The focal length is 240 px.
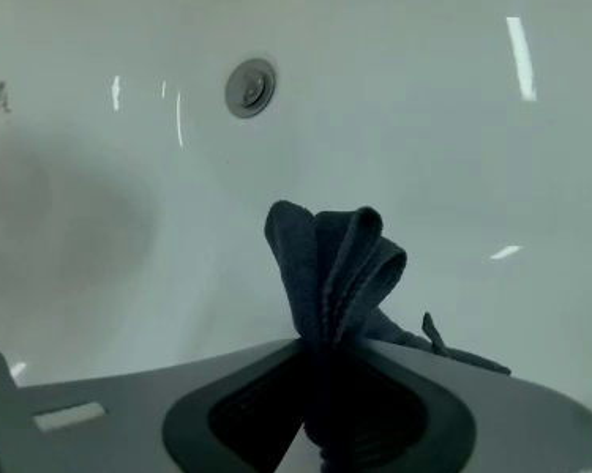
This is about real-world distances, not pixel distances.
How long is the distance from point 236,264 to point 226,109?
0.18 metres

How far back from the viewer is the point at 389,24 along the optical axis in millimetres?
160

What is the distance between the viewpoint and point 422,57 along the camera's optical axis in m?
0.15

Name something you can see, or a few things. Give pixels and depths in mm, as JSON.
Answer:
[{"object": "dark blue cloth", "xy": [335, 271], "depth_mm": 104}]

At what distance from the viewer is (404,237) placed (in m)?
0.18

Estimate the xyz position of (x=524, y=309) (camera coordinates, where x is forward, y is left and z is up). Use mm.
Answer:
(131, -172, -60)

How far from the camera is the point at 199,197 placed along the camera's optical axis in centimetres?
28.2

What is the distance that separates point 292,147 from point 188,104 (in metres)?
0.15

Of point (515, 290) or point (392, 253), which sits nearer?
point (392, 253)

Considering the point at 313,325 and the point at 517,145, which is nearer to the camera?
the point at 313,325

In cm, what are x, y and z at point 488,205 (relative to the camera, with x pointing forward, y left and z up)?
(14.6, -14.5, 2.2)

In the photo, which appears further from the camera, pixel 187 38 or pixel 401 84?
pixel 187 38

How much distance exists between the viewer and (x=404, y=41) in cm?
15.8

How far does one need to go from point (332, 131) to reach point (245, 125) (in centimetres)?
10.7

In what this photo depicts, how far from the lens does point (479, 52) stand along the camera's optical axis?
129 millimetres

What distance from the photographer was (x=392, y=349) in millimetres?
87

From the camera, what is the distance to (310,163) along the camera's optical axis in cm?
22.2

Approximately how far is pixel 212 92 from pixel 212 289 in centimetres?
24.2
